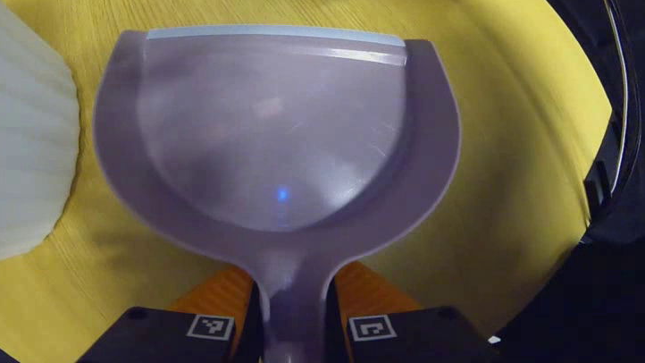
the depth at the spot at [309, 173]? It's roughly 16.0 cm from the lens.
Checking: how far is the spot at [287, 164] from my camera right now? Its depth is about 15.8 cm.
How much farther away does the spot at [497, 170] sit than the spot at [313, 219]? Just about 5.8 cm.
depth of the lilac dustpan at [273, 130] Looks like 15.7 cm.
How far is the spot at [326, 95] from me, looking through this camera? It's about 16.3 cm away.
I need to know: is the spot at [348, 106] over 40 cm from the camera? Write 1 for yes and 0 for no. 0
